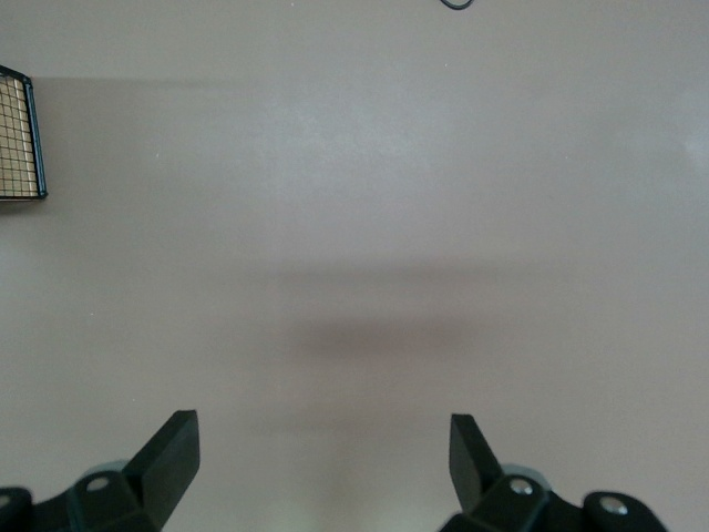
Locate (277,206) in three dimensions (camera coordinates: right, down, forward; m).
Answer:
(-0.107, -0.082, 0.578)

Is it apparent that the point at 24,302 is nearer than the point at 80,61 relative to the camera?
No

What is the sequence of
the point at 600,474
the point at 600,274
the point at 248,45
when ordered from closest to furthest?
1. the point at 248,45
2. the point at 600,274
3. the point at 600,474

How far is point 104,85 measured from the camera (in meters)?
0.56

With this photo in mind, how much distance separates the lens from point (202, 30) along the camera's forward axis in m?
0.54

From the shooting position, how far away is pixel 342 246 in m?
0.59

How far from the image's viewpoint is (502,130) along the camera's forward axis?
0.56 meters

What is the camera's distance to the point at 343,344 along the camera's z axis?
609 millimetres

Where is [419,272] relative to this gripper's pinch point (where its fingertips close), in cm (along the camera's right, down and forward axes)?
(9.6, -5.4, 42.7)

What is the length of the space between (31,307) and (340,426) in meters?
0.47

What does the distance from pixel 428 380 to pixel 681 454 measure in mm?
398

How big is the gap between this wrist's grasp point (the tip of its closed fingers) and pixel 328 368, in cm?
46.0

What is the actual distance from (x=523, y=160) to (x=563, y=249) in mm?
135

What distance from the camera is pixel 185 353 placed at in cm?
61.3

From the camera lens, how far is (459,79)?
0.55 metres

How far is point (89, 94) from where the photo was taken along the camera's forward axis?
1.829 feet

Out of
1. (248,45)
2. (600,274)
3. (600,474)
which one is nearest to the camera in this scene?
(248,45)

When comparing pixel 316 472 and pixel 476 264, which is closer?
pixel 476 264

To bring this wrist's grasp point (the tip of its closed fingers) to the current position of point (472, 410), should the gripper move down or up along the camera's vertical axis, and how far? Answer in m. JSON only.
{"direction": "down", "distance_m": 0.149}

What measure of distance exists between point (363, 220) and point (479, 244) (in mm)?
160

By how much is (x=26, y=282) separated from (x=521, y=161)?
2.311 ft

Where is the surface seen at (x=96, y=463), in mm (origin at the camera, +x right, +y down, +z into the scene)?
(-394, 297, 643)

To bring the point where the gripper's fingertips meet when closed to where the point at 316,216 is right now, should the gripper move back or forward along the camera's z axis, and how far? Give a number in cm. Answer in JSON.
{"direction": "forward", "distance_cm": 41.6}

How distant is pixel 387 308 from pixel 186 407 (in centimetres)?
32.9

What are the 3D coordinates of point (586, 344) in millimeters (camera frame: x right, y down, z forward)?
(326, 109, 605)

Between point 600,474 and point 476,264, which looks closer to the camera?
point 476,264

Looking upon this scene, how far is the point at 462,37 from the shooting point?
1.776 ft
